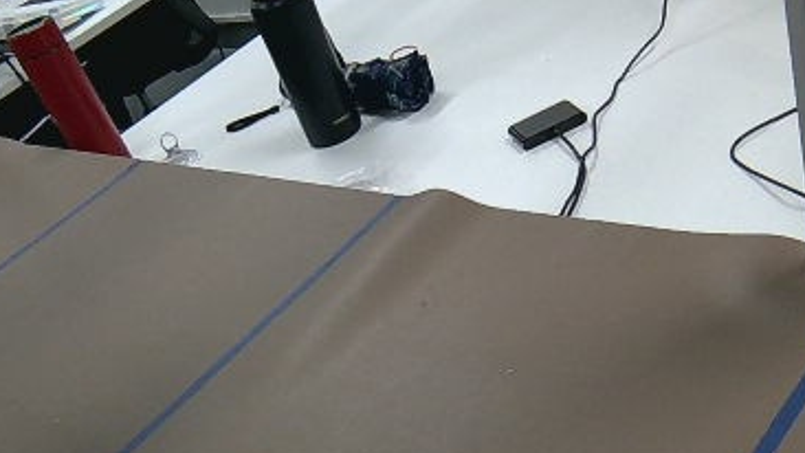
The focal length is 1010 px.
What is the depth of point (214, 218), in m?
0.939
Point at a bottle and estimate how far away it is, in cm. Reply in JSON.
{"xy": [282, 3], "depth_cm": 112.4}
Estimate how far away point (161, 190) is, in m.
1.035
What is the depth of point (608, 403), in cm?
58.0
